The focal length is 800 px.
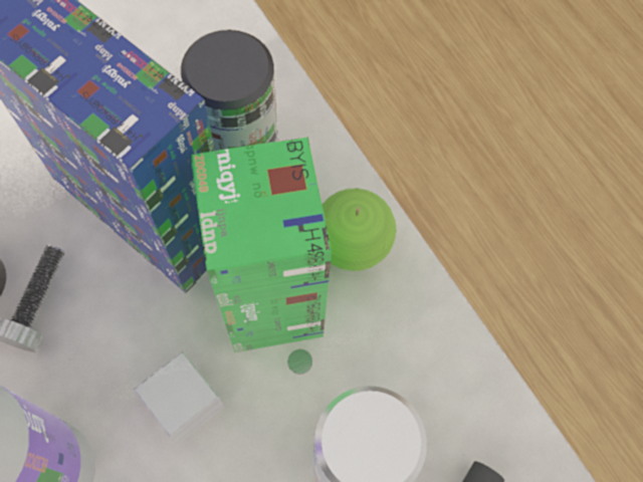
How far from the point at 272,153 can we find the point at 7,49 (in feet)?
0.517

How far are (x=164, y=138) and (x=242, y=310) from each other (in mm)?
133

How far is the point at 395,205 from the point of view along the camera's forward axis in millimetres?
657

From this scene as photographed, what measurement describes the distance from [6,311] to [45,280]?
45 millimetres

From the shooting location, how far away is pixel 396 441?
468mm

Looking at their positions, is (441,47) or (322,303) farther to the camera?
(441,47)

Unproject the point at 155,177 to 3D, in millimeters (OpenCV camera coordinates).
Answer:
(-94, -36, 452)

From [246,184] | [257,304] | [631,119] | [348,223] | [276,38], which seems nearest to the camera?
[246,184]

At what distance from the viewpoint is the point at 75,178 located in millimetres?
572

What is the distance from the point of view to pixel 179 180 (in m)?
0.481

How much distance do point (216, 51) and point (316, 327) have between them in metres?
0.210

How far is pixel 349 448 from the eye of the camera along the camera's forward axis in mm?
466

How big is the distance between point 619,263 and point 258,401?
97.0 cm

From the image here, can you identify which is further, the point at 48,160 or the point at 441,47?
the point at 441,47

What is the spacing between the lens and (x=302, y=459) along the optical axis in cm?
58.2

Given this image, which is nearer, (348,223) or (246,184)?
(246,184)

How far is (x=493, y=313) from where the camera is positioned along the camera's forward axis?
4.415ft

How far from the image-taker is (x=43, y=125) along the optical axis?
19.72 inches

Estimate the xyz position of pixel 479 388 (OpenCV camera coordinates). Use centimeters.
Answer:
(11.9, 11.1, 60.3)

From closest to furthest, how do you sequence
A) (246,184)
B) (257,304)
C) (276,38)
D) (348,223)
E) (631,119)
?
(246,184) < (257,304) < (348,223) < (276,38) < (631,119)

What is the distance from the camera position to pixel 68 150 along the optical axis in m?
0.506

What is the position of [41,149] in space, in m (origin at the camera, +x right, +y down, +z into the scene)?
(-0.202, -0.066, 0.580)

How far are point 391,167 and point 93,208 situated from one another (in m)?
0.880
